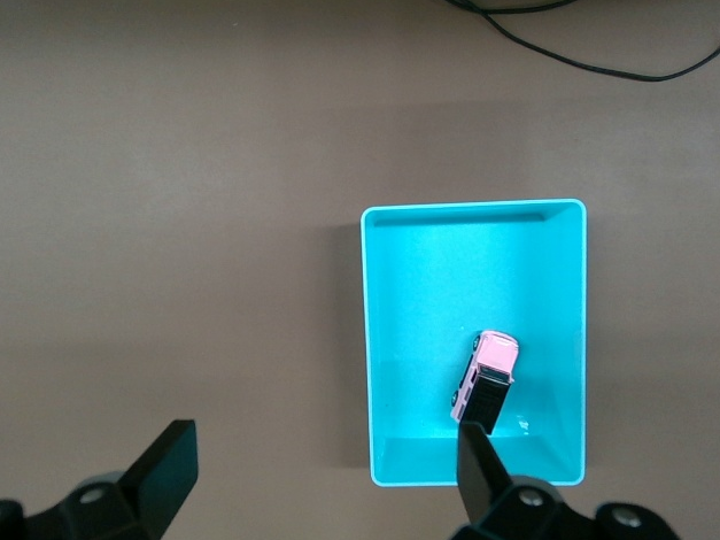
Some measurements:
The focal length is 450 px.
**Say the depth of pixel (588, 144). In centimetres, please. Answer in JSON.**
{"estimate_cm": 52.5}

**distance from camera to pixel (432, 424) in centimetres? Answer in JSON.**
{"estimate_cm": 56.2}

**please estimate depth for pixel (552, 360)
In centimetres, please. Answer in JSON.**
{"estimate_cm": 51.1}

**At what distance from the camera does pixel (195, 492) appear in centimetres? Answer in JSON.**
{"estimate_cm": 59.0}

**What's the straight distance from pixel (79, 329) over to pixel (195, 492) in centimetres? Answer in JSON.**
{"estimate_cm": 26.7}

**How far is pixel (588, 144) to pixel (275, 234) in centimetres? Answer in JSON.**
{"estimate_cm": 39.5}

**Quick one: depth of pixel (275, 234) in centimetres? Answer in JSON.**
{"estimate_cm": 56.0}

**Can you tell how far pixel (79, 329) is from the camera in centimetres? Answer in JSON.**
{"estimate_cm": 58.7}

